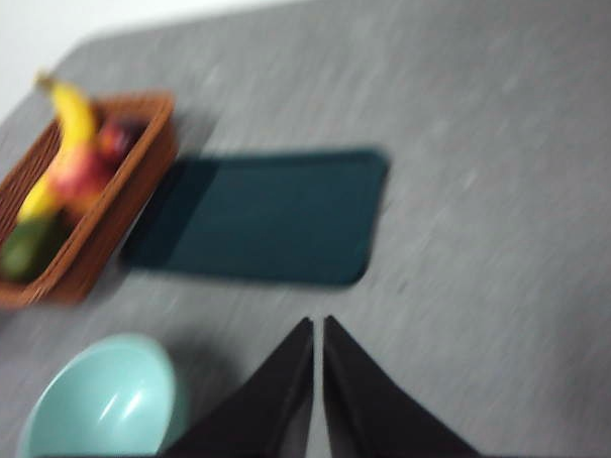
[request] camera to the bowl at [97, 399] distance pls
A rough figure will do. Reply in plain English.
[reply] The distance between the lens and the bowl at [97, 399] is 37 centimeters.
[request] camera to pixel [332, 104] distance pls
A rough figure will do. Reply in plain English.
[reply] The distance between the lens and pixel [332, 104] is 52 centimeters.
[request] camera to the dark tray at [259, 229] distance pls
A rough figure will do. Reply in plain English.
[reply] The distance between the lens and the dark tray at [259, 229] is 44 centimeters.
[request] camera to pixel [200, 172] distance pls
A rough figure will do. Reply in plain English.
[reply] The distance between the lens and pixel [200, 172] is 53 centimeters.
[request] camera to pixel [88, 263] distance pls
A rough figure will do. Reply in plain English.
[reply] The distance between the lens and pixel [88, 263] is 46 centimeters.
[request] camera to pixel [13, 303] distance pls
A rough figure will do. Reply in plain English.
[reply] The distance between the lens and pixel [13, 303] is 42 centimeters.
